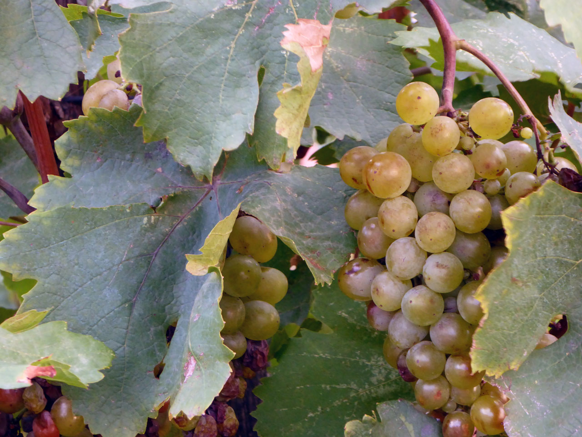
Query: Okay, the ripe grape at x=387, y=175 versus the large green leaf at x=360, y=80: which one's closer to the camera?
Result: the ripe grape
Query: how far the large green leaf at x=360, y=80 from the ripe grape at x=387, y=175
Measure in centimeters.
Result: about 7.3 cm
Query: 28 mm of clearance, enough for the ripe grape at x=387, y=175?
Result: yes
